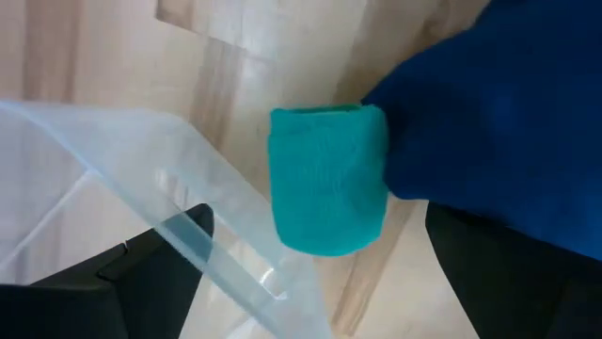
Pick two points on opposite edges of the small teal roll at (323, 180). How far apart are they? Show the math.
Actual span ≈ 4.1 cm
Edges: (269, 181), (382, 180)
Span in the image = √((382 − 269)² + (181 − 180)²) = 113 px
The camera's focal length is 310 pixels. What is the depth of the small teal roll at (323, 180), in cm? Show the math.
Depth = focal length × actual span ÷ span in the image = 310 × 4.1 ÷ 113 = 11.2 cm
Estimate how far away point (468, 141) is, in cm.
8.3
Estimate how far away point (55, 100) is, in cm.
14.4
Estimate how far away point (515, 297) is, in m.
0.069
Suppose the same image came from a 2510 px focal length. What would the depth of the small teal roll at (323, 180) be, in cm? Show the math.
Depth = focal length × actual span ÷ span in the image = 2510 × 4.1 ÷ 113 = 91.1 cm
